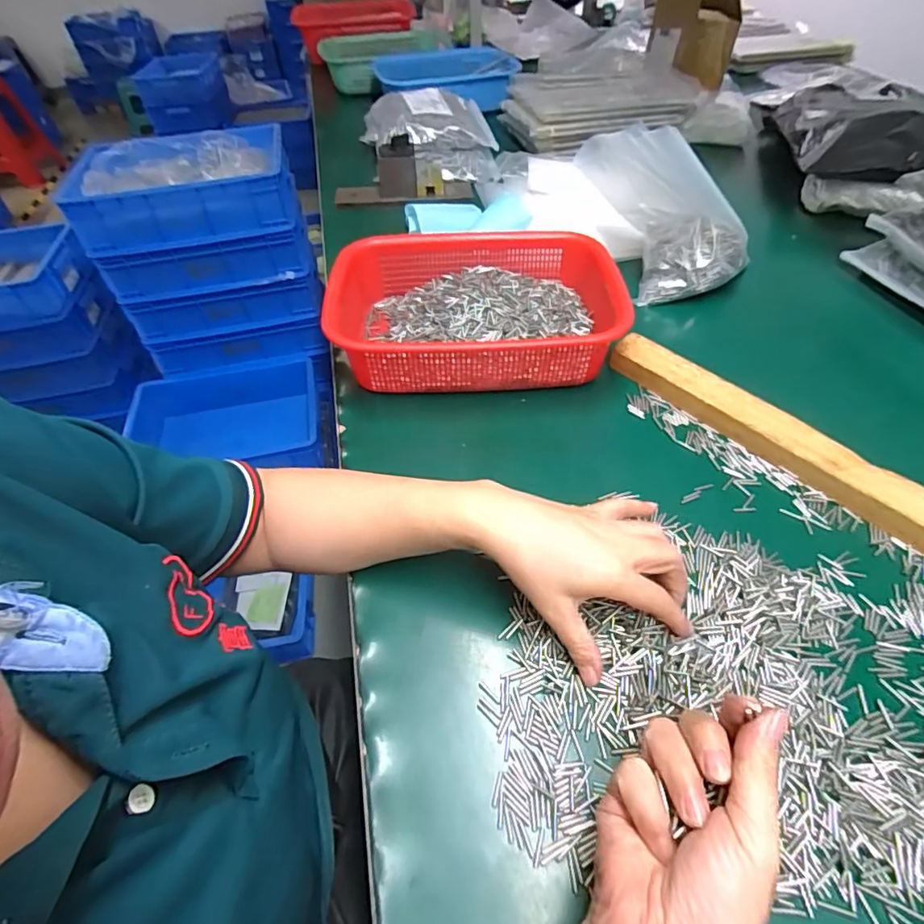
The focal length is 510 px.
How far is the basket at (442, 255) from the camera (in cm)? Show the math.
Endpoints: (320, 315), (633, 310)
Physical size ≈ 33.5 cm
Size in the image = √((633 - 320)² + (315 - 310)²) = 313 px
Depth = focal length × physical size / size in the image = 510 × 33.5 / 313 = 54.6 cm
